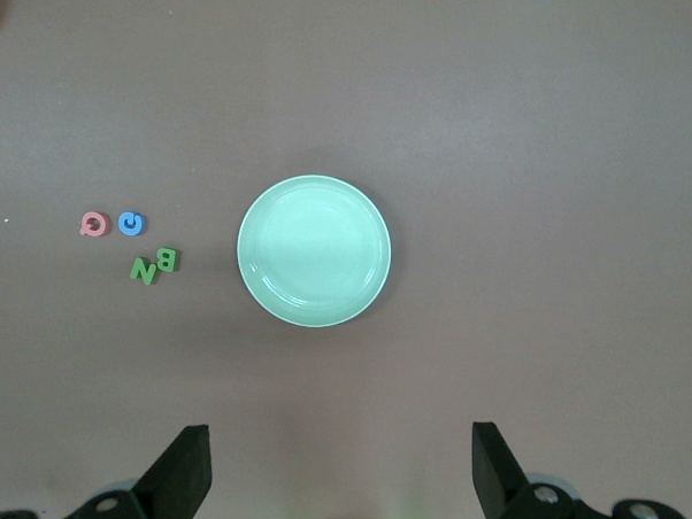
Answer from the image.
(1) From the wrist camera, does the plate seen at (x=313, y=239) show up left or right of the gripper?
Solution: Left.
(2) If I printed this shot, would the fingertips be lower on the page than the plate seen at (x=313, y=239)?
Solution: Yes.
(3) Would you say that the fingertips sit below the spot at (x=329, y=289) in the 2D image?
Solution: Yes.
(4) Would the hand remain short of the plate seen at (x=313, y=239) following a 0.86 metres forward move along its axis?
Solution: No.
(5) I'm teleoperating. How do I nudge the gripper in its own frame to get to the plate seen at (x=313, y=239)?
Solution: Left: 0.061 metres, up: 0.049 metres, forward: 0.438 metres.
